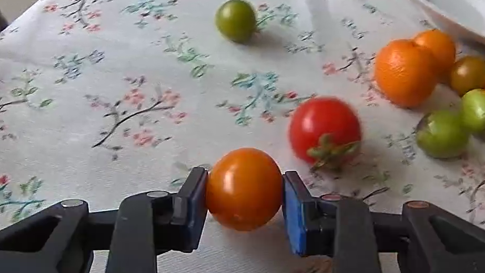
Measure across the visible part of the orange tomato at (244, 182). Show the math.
Real size: about 3.1 cm
Edges: (244, 148), (244, 232)
Size in pixels = 232 - 148 = 84 px
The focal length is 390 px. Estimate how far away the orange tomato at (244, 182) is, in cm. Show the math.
Depth = focal length * real size / size in pixels = 390 * 3.1 / 84 = 14.4 cm
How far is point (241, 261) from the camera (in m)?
0.15
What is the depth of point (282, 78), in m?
0.24
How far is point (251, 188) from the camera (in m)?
0.14
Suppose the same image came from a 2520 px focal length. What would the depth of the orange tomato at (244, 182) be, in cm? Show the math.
Depth = focal length * real size / size in pixels = 2520 * 3.1 / 84 = 93.0 cm
